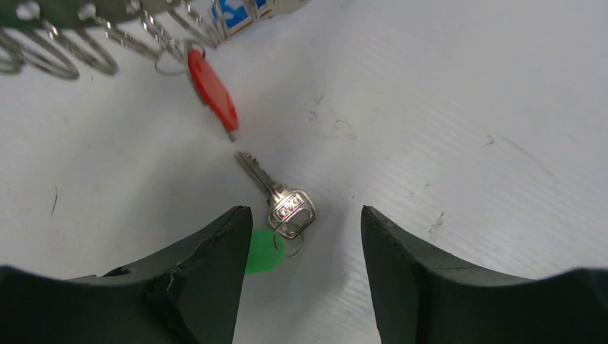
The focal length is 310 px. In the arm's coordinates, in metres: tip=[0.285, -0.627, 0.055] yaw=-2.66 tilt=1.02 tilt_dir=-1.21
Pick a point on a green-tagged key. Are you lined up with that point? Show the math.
Green-tagged key: pixel (267, 256)
Where the gripper would land, going straight down: (302, 213)
Gap right in the picture ≈ -0.016 m
Gap up in the picture ≈ -0.021 m
Picture right, in the arm's axes = (cos(yaw), sin(yaw)) = (cos(-2.66), sin(-2.66)) = (-0.886, -0.463)
Picture up, in the arm's axes = (-sin(yaw), cos(yaw)) = (0.463, -0.886)
Move = gap right · picture right + gap up · picture up = -0.016 · (-0.886, -0.463) + (-0.021) · (0.463, -0.886) = (0.004, 0.026) m
Goal = tip + move = (0.285, -0.627) + (0.004, 0.026) = (0.289, -0.601) m
Length of the move = √(0.004² + 0.026²) = 0.026 m
Lined up (within 0.02 m)? 0.026 ≥ 0.02, so no
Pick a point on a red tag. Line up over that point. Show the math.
Red tag: pixel (211, 89)
Where the gripper would land, going straight down: (302, 213)
Gap right in the picture ≈ -0.046 m
Gap up in the picture ≈ 0.058 m
Picture right, in the arm's axes = (cos(yaw), sin(yaw)) = (cos(-2.66), sin(-2.66)) = (-0.886, -0.463)
Picture up, in the arm's axes = (-sin(yaw), cos(yaw)) = (0.463, -0.886)
Move = gap right · picture right + gap up · picture up = -0.046 · (-0.886, -0.463) + 0.058 · (0.463, -0.886) = (0.068, -0.030) m
Goal = tip + move = (0.285, -0.627) + (0.068, -0.030) = (0.353, -0.657) m
Length of the move = √(0.068² + (-0.030)²) = 0.074 m
Lined up before moving (within 0.02 m)? 0.074 ≥ 0.02, so no
